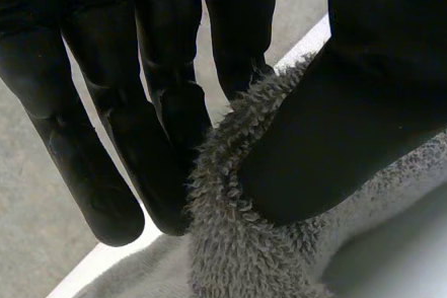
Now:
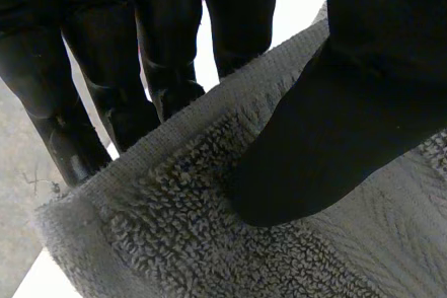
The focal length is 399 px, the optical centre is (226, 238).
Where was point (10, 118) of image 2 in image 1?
[42, 169]
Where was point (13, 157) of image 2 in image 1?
[36, 206]
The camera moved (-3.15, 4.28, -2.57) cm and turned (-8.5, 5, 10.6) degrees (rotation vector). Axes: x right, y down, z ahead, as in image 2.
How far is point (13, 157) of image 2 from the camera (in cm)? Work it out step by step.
Same point in image 1: (36, 206)
Lens distortion: small
Corrected for the turn = (36, 206) rotated by (8.5, -5, -10.6) degrees = (-21, 184)
Parallax in x = -21 - 13 = -34 px
Pixels from centre = -21 - 226 = -247 px
Depth = (focal length × move right - pixels from centre × move ahead) / parallax = (399 × (-3.15) - (-247) × (-2.57)) / (-34) = (-1256.85 - 634.79) / (-34) = -1891.64 / (-34) = 55.6 cm
